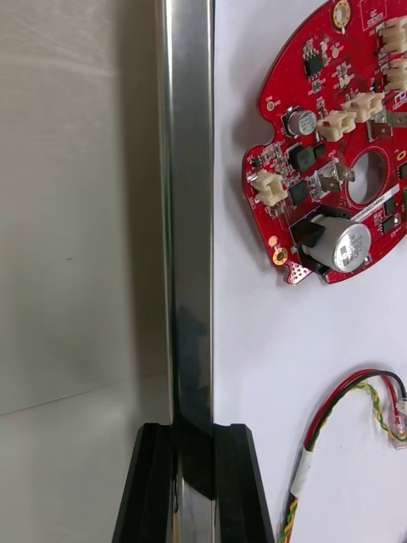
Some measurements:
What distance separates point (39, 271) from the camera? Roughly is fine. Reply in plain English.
0.10 m from the camera.

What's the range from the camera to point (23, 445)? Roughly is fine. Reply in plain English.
About 0.11 m.

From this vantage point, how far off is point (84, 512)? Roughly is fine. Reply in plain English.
Estimated at 0.12 m.

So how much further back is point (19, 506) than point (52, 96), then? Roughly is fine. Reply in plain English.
Approximately 0.02 m.

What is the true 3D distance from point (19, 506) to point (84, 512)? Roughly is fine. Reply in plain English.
Straight line: 0.02 m.

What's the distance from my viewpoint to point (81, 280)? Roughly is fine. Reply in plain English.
Close to 0.10 m.

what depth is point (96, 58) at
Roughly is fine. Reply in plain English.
It's about 0.09 m away.

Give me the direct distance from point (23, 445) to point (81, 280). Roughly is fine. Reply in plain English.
Around 0.06 m, point to point.

